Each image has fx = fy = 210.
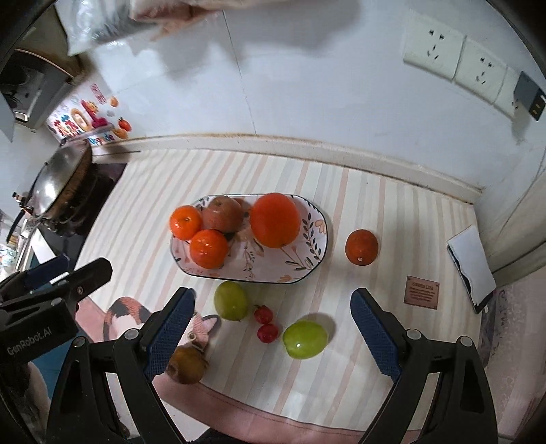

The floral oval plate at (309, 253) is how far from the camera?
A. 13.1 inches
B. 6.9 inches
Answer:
A
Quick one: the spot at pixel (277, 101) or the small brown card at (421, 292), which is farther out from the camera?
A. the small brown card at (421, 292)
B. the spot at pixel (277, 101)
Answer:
B
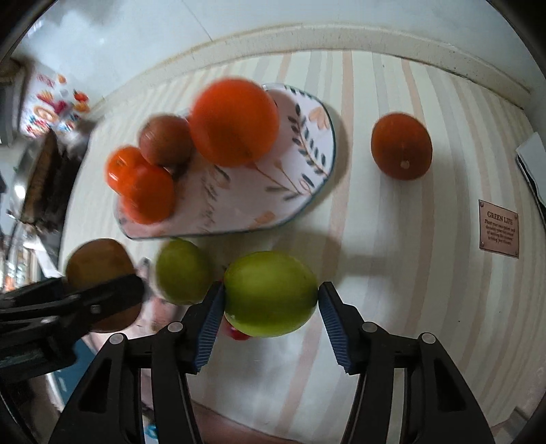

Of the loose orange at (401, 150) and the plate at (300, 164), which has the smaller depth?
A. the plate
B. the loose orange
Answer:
B
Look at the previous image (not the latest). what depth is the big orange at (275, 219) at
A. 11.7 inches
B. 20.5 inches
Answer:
A
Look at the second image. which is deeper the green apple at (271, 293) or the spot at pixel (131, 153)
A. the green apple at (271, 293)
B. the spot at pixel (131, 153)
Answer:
B
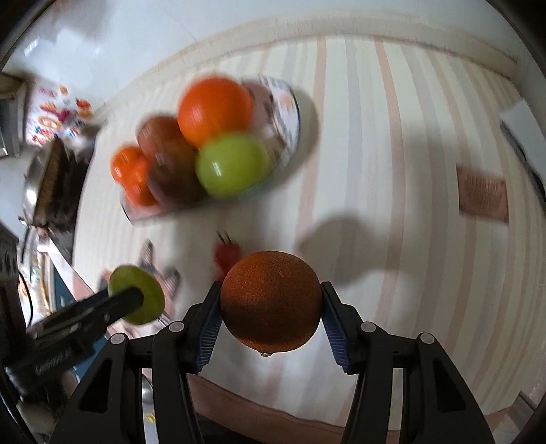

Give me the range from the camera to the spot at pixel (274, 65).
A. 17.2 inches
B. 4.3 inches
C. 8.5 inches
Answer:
C
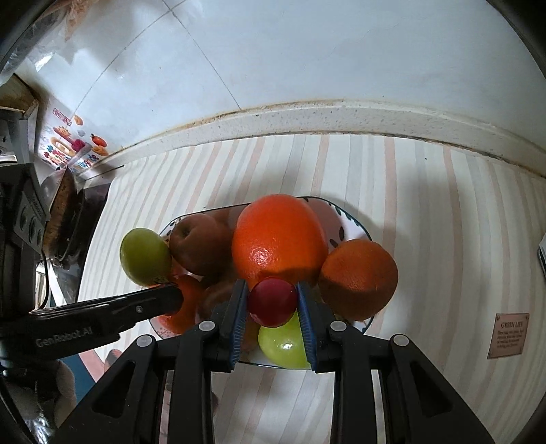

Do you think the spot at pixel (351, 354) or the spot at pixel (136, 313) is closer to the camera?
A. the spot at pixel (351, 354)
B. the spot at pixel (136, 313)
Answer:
A
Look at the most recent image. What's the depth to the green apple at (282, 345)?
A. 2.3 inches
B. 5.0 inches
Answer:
B
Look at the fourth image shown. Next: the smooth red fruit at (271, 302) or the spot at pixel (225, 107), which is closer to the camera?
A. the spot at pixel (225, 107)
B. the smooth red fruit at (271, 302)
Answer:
B
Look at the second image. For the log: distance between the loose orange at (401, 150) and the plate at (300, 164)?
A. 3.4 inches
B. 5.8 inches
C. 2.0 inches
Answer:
A
